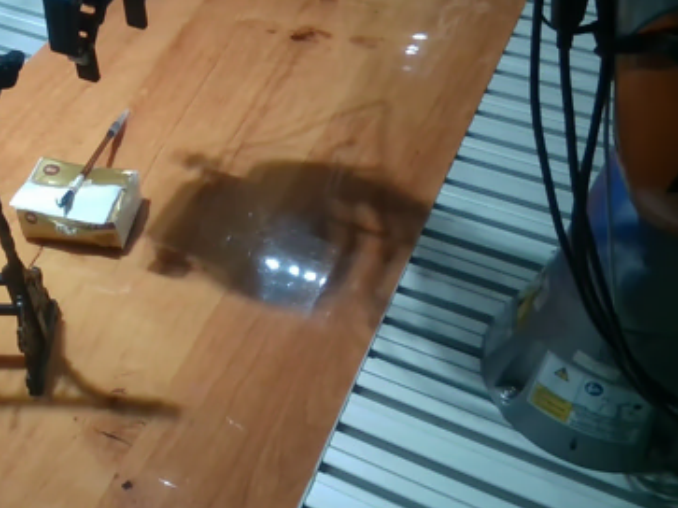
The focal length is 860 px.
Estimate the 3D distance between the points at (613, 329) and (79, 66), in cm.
50.5
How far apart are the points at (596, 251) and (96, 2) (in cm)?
46.6
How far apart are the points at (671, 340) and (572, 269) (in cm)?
8.8
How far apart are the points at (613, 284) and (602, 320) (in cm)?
3.0
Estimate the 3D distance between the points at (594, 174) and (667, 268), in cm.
9.3
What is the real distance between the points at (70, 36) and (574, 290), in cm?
46.7
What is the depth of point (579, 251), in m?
0.684
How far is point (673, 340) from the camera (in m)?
0.650
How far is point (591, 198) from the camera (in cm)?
68.9
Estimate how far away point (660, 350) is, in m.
0.659
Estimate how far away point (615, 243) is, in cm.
66.6
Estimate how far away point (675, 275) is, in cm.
64.5
